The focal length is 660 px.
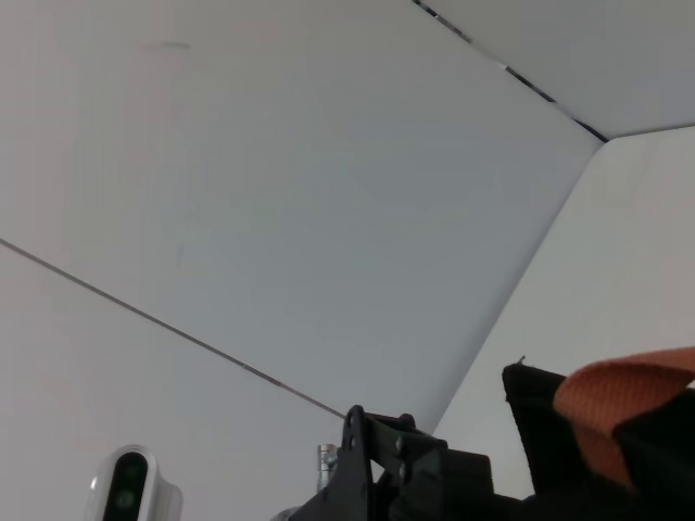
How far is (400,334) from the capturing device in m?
0.696

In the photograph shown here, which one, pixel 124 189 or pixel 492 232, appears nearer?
pixel 124 189

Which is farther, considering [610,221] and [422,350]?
[422,350]

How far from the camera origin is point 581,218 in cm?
66.4

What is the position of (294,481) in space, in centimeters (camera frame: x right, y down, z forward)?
(-6.2, 22.9, 68.9)

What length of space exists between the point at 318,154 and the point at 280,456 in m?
0.313

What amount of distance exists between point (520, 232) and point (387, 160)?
16.6 centimetres

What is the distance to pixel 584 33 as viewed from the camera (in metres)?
0.561

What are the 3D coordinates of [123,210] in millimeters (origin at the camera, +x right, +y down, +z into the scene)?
(-220, -49, 628)

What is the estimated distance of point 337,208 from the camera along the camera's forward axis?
66.9 cm

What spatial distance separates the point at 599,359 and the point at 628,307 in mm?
48

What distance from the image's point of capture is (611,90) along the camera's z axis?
618mm

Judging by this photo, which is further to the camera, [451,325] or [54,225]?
[451,325]

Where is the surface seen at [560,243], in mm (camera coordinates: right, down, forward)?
(210, -19, 673)

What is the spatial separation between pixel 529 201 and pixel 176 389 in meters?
0.414

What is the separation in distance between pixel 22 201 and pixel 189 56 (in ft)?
0.669

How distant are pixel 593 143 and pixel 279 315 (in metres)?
0.380

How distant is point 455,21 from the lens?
25.76 inches

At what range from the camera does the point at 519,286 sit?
27.51 inches

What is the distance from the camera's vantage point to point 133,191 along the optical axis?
62.8cm

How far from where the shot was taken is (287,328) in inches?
26.39
